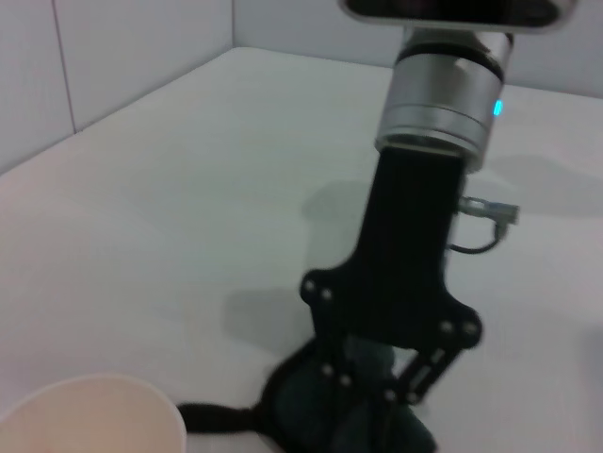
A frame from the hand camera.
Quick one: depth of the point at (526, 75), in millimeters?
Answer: 802 millimeters.
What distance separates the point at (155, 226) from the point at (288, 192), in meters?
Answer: 0.127 meters.
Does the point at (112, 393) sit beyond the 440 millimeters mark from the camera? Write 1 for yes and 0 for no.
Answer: 0
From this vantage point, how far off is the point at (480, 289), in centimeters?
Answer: 42.0 centimeters.
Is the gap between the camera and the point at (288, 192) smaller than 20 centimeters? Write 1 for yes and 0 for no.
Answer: 0
